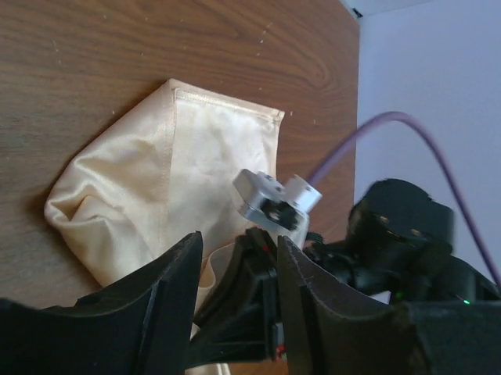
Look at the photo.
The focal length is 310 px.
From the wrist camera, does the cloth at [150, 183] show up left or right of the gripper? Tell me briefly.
Left.
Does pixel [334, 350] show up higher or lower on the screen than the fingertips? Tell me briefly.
Pixel [334, 350] is lower in the 2D image.
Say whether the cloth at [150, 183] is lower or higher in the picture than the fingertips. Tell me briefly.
The cloth at [150, 183] is higher in the picture.
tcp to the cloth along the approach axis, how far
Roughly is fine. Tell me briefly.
Looks like 9 centimetres.
